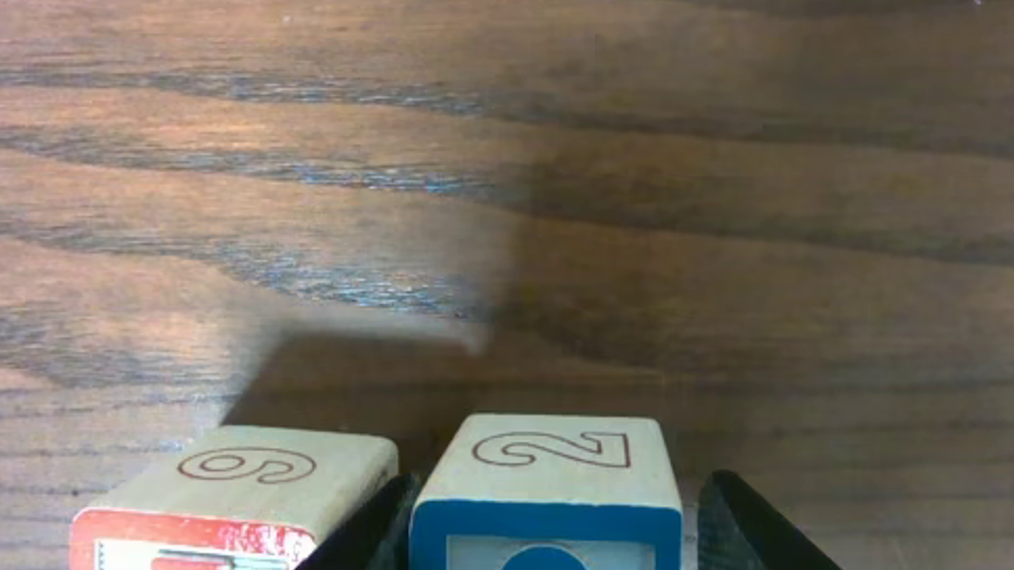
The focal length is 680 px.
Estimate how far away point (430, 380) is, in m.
0.10
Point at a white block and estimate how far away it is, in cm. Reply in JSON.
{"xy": [545, 552], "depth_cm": 7.3}
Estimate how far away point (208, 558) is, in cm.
7.6
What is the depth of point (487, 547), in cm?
7.3
